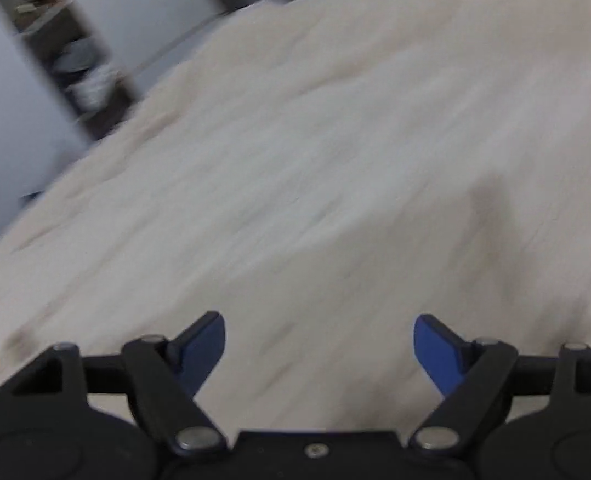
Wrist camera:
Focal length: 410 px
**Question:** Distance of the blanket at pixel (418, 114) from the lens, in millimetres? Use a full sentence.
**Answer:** In this image, the depth of the blanket at pixel (418, 114) is roughly 360 millimetres.

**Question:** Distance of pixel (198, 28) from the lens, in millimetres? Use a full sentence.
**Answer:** In this image, the depth of pixel (198, 28) is roughly 1812 millimetres.

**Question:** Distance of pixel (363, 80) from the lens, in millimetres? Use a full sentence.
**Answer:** In this image, the depth of pixel (363, 80) is roughly 464 millimetres.

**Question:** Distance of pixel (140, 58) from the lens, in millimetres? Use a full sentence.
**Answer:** In this image, the depth of pixel (140, 58) is roughly 1771 millimetres.

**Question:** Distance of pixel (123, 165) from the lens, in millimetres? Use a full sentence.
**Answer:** In this image, the depth of pixel (123, 165) is roughly 1044 millimetres.

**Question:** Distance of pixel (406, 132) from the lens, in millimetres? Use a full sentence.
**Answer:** In this image, the depth of pixel (406, 132) is roughly 351 millimetres.

